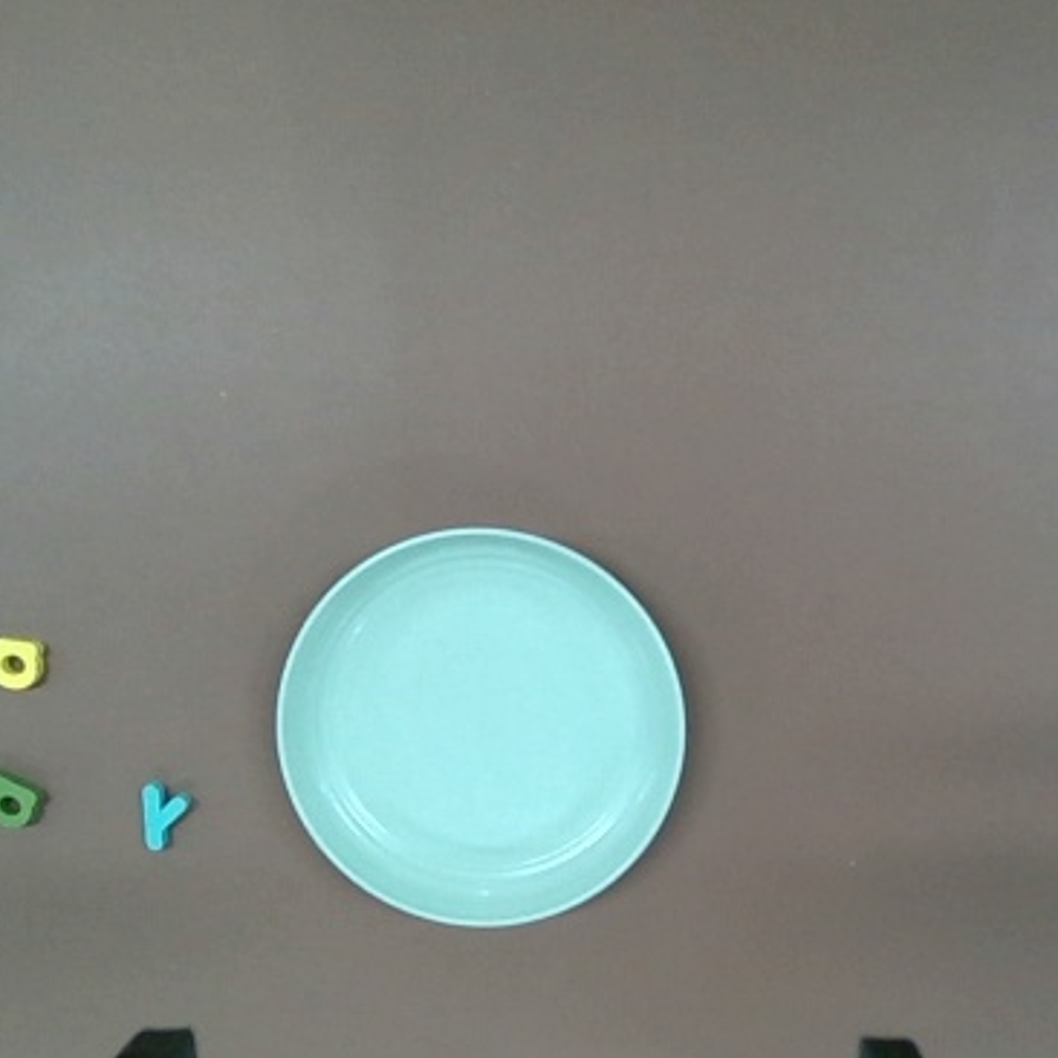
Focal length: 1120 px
How far off is the green plate at (484, 729) from whoever took this picture (millimeters)?
566 mm.
Edge to edge, how wide is the green plate at (484, 729) (millimeters)?
Somewhere near 200 mm.
